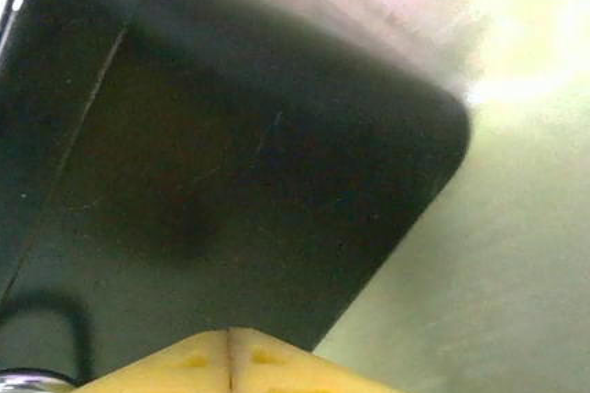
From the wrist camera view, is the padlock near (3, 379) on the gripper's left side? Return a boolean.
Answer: true
